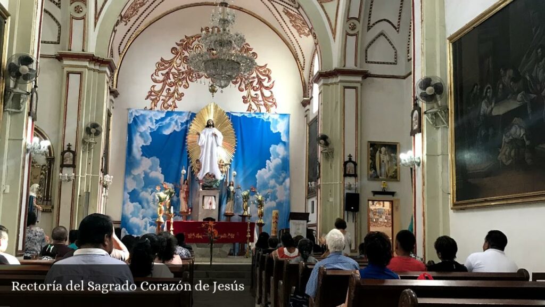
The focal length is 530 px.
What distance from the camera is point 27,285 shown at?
288 cm

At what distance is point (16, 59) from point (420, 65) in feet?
18.2

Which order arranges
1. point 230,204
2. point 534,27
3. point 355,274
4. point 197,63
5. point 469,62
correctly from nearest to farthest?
1. point 355,274
2. point 534,27
3. point 469,62
4. point 197,63
5. point 230,204

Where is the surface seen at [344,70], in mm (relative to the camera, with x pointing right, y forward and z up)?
(1757, 13000, 2029)

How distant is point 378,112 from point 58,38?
793 cm

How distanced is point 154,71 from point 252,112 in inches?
138

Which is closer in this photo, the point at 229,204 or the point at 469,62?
the point at 469,62

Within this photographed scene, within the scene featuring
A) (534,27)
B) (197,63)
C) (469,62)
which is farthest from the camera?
(197,63)

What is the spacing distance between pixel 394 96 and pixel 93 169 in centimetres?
756

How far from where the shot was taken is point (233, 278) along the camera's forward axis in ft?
37.2

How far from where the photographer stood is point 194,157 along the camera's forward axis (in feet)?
55.5

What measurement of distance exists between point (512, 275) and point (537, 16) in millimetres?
2687

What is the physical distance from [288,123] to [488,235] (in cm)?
1307

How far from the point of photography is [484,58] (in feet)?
20.8

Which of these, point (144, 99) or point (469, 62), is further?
point (144, 99)

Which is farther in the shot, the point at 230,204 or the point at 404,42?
the point at 230,204

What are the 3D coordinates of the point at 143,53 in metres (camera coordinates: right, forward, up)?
(-4.24, 17.55, 3.30)

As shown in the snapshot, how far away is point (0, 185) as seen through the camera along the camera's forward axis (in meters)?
7.09

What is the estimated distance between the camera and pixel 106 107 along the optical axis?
43.0ft

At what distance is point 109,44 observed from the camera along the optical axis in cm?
1302

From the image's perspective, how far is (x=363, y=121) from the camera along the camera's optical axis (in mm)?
13219

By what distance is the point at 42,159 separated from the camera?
11.1 meters

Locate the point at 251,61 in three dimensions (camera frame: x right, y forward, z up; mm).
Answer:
(-486, 12344, 2123)
